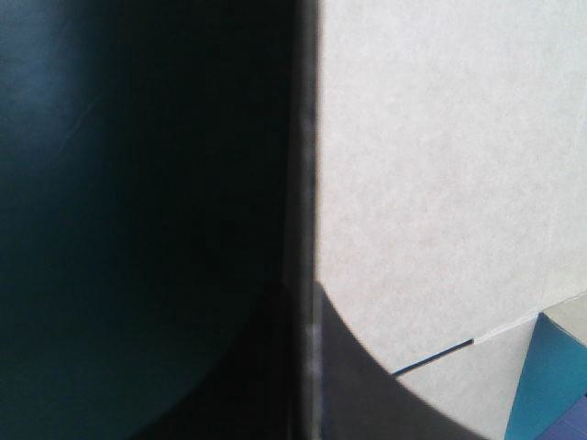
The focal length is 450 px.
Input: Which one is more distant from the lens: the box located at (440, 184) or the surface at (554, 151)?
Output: The surface at (554, 151)
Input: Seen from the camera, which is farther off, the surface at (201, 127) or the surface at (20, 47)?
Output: The surface at (201, 127)
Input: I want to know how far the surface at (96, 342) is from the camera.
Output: About 127 mm
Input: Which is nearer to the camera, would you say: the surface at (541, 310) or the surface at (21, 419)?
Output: The surface at (21, 419)
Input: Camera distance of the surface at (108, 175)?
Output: About 116 mm
